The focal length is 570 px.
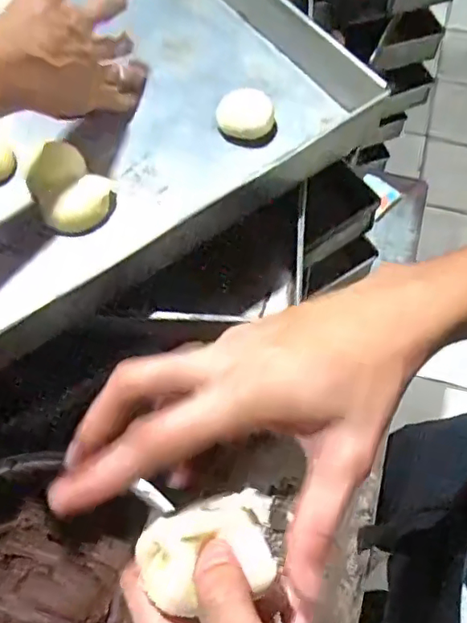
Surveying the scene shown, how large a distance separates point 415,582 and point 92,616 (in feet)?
1.176

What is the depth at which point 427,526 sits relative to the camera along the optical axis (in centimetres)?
64.2

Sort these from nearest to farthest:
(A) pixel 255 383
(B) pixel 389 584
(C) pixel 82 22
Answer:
(A) pixel 255 383
(C) pixel 82 22
(B) pixel 389 584

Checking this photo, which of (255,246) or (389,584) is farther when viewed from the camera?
(389,584)

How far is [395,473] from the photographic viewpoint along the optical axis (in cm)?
65.3

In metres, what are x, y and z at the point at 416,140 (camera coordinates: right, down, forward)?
(0.677, -0.626, 2.076)

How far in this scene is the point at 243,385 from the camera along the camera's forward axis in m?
0.250

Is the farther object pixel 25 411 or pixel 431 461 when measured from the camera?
pixel 431 461

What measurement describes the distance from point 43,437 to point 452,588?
1.586 ft

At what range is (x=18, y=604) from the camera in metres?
0.592

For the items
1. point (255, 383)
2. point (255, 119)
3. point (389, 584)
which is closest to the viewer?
point (255, 383)

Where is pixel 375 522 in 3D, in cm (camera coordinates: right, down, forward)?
(17.0, 25.1, 65.7)

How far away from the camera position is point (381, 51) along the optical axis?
1.084m

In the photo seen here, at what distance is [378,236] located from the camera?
0.904 m

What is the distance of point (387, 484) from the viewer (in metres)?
0.657

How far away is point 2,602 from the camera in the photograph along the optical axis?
0.593 m

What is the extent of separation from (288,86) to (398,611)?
603 millimetres

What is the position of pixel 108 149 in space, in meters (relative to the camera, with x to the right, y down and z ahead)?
(-0.130, -0.169, 0.613)

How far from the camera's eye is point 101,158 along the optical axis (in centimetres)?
61.6

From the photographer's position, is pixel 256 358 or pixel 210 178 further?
pixel 210 178

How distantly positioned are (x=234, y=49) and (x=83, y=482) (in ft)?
1.825

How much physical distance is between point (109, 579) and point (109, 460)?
1.299 feet

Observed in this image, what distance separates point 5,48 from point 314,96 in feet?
1.009
